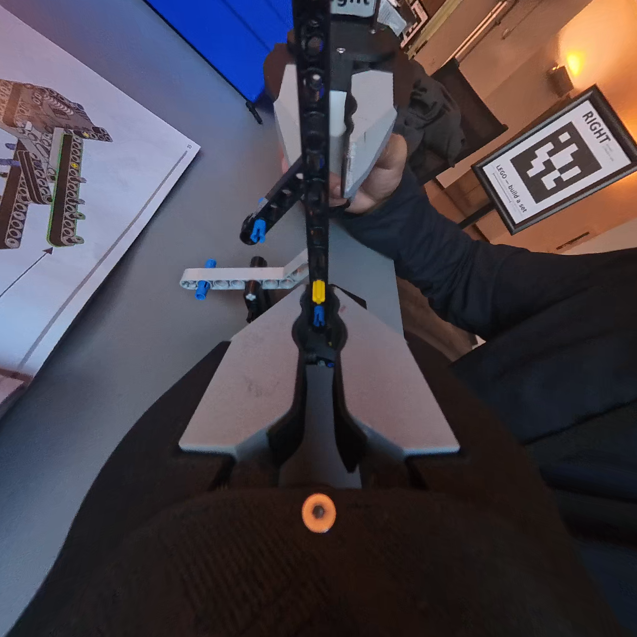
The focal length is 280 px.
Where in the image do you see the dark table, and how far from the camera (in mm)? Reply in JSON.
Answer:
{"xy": [136, 328], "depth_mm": 134}

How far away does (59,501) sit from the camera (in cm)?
9.5

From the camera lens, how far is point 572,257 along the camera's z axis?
0.33 meters

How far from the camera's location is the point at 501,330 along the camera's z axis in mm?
364

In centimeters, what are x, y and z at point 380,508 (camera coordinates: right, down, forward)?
(1.1, 3.4, 5.1)

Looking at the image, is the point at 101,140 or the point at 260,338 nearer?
the point at 260,338

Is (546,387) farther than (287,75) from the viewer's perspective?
Yes

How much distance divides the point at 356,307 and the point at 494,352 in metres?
0.27

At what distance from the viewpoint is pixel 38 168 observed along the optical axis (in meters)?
0.14

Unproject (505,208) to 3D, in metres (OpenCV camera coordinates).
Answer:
(0.555, -0.326, 0.830)

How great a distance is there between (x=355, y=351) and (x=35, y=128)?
0.20 meters

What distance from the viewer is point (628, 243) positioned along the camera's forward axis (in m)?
2.21

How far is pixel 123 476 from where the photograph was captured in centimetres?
6.0

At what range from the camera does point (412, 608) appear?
4.0cm

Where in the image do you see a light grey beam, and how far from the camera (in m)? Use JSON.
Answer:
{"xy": [239, 275], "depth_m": 0.138}

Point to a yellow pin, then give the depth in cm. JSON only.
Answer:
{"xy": [318, 291], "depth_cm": 12.0}

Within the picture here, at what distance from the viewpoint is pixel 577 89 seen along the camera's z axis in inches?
160.57

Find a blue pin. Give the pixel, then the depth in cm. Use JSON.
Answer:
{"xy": [318, 314], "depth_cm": 12.8}

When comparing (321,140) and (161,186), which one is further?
(161,186)

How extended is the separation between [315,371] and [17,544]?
14.4cm

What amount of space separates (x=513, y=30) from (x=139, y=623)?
690.7cm
